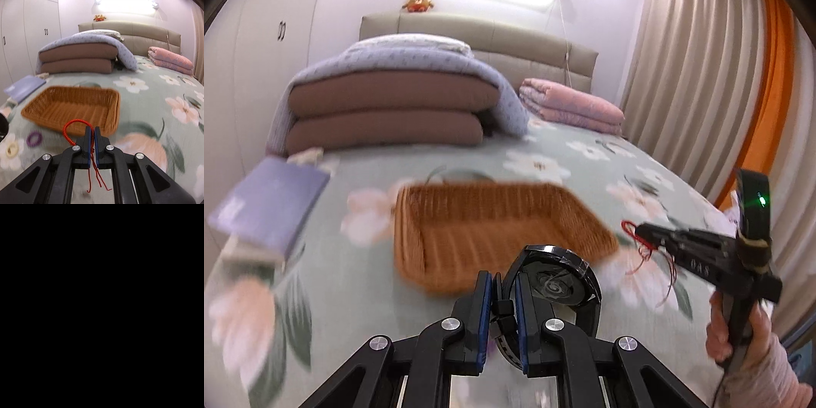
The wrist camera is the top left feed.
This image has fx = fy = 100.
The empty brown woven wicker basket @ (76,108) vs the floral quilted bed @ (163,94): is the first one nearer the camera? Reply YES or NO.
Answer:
YES
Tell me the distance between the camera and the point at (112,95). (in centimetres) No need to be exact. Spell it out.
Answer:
thirty-one centimetres
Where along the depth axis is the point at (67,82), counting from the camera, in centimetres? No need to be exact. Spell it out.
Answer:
fifty-four centimetres
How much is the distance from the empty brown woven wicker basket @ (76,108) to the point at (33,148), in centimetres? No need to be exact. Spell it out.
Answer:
twenty centimetres
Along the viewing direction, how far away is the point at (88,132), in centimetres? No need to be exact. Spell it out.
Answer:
ten centimetres
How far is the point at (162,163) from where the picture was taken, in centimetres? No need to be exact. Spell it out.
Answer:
seventeen centimetres
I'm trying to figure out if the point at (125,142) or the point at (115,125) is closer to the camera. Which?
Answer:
the point at (115,125)
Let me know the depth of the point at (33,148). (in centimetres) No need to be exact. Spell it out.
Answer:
nineteen centimetres
